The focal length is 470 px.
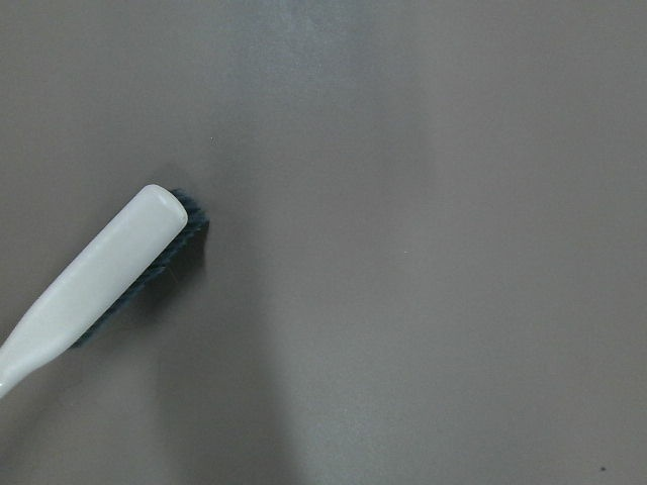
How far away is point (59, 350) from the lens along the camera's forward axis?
31.3 cm

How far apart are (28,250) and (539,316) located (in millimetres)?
401

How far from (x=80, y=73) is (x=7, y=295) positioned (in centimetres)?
18.3

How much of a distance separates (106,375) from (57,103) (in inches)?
8.48

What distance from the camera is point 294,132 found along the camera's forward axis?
36.4 centimetres

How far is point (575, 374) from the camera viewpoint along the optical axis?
0.363 m

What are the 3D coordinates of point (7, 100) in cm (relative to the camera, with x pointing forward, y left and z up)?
(36.4, 24.8, 11.0)

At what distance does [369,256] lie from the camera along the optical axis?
0.364m

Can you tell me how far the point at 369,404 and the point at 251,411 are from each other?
0.301 feet

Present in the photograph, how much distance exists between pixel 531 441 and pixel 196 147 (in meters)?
0.347

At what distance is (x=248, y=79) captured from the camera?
364 millimetres

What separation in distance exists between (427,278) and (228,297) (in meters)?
0.155

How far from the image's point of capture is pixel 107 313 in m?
0.354

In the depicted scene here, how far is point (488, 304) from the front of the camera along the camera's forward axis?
0.364m

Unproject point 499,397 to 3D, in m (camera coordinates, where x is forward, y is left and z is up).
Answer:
(0.363, -0.136, -0.122)

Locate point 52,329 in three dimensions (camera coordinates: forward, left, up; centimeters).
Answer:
(31.1, 18.1, -5.9)

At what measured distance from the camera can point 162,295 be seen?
364mm

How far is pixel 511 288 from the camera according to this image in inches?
14.32
